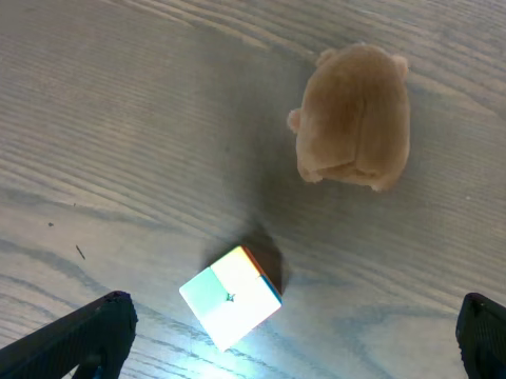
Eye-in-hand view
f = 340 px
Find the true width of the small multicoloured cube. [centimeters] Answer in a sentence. It's about 5.1 cm across.
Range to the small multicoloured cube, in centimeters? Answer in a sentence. It's roughly 22.4 cm from the lens.
